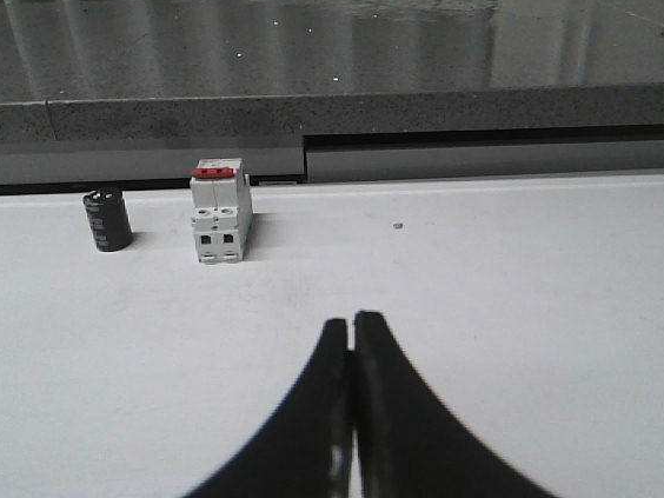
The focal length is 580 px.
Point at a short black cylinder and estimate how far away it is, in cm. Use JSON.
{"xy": [110, 219], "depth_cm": 47.2}
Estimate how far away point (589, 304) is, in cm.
40.9
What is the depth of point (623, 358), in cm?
36.1
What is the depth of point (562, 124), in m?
0.548
